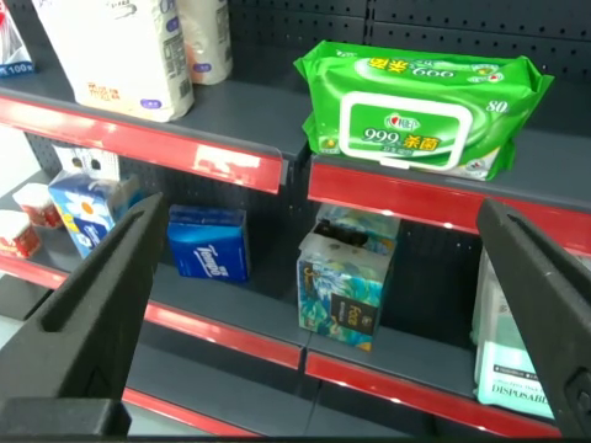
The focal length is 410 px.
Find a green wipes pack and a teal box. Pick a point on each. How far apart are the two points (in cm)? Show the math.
Green wipes pack: pixel (427, 111), depth ≈ 35.1 cm
Teal box: pixel (342, 271), depth ≈ 58.5 cm
Difference in the image plane ≈ 17.1 cm
Depth difference = 58.5 - 35.1 = 23.4 cm
Total distance = sqrt(difference in the image plane^2 + depth difference^2) = sqrt(17.1^2 + 23.4^2) = 29.0 cm
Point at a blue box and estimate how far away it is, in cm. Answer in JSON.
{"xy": [206, 231], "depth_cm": 72.8}
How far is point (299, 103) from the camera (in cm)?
51.0
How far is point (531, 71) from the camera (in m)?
0.35
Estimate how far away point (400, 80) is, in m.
0.35
